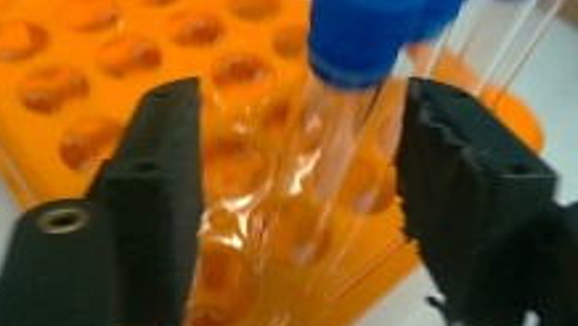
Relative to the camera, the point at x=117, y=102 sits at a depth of 0.146 m.
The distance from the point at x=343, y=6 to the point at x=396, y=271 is 0.077 m.
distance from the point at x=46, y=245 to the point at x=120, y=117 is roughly 0.081 m
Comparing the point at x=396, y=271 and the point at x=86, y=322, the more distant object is the point at x=396, y=271.
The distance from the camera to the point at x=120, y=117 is 0.144 m.
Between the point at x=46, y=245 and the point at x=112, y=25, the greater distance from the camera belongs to the point at x=112, y=25.
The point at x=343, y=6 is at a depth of 0.076 m.
